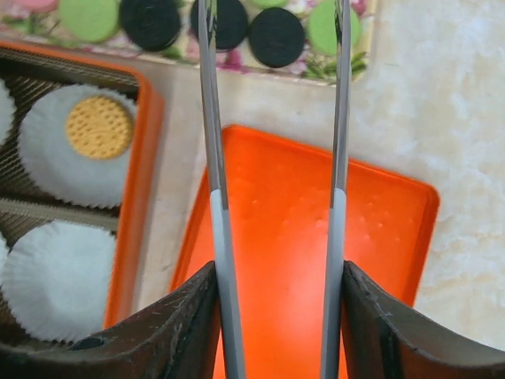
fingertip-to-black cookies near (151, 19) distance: 24.7 cm
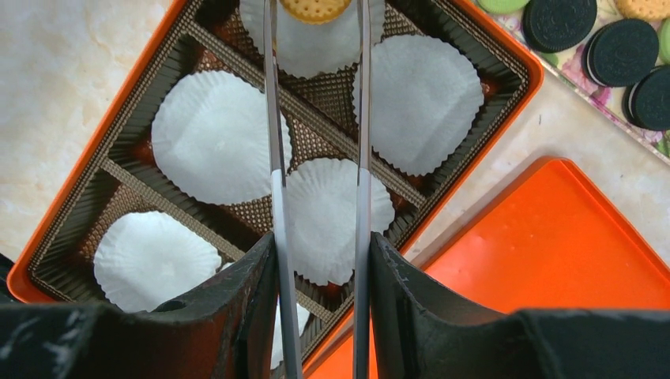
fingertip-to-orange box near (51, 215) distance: 18.7 cm
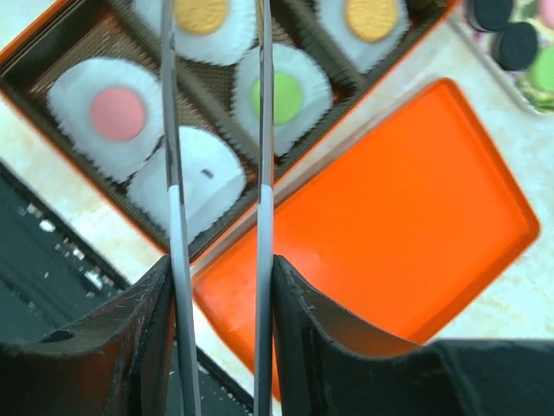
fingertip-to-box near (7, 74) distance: 22.7 cm
